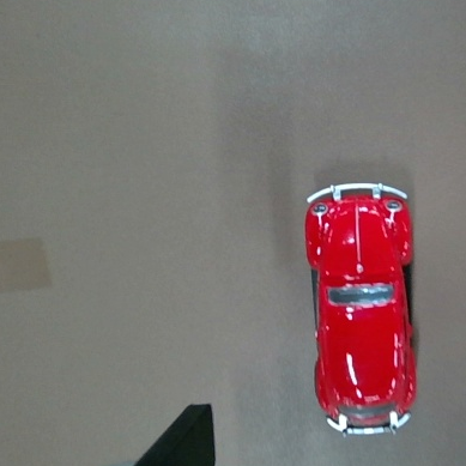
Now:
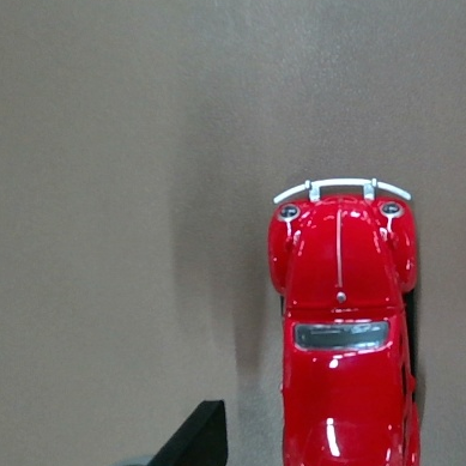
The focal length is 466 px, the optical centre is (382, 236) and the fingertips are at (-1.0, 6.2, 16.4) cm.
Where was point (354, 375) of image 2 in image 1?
[370, 322]
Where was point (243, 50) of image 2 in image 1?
[280, 89]
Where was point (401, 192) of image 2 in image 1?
[400, 192]
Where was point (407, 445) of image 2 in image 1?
[407, 375]
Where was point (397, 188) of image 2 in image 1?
[397, 190]
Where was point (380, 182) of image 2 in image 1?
[384, 186]
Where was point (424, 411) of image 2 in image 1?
[418, 356]
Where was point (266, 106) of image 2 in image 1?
[298, 129]
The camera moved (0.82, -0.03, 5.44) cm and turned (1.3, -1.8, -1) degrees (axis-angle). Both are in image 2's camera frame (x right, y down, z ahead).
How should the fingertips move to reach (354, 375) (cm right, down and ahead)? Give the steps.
Same point in image 1: (370, 322)
Lens distortion: small
With the camera's turn undone = (370, 322) rotated by (-1.3, 1.8, 1) degrees = (383, 333)
Disparity in y = 333 - 375 = -42 px
Pixels from centre = 333 - 236 = 97 px
Depth = (focal length · move down - pixels from centre · move ahead) / disparity = (466 · (-0.03) - 97 · 5.44) / (-42) = (-13.98 - 527.68) / (-42) = -541.66 / (-42) = 12.9 cm
Right of the camera = (x - centre x) · depth / focal length = (354 - 382) · 12.9 / 466 = -0.8 cm
Down from the camera = (y - centre y) · depth / focal length = (375 - 236) · 12.9 / 466 = 3.8 cm
Offset = (right, down, depth) - fingertips = (-0.8, 3.8, 12.9) - (-1.0, 6.2, 16.4) = (0.2, -2.4, -3.5) cm
Between the fingers? no
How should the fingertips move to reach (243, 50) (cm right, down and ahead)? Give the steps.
Same point in image 1: (280, 89)
Lens distortion: small
With the camera's turn undone = (280, 89) rotated by (-1.3, 1.8, 1) degrees = (298, 100)
Disparity in x = 298 - 243 = 55 px
Pixels from centre = 298 - 382 = -84 px
Depth = (focal length · move right - pixels from centre · move ahead) / disparity = (466 · 0.82 - (-84) · 5.44) / 55 = (382.12 - (-456.96)) / 55 = 839.08 / 55 = 15.3 cm
Right of the camera = (x - centre x) · depth / focal length = (243 - 382) · 15.3 / 466 = -4.6 cm
Down from the camera = (y - centre y) · depth / focal length = (50 - 236) · 15.3 / 466 = -6.1 cm
Offset = (right, down, depth) - fingertips = (-4.6, -6.1, 15.3) - (-1.0, 6.2, 16.4) = (-3.6, -12.3, -1.1) cm
Between the fingers? no
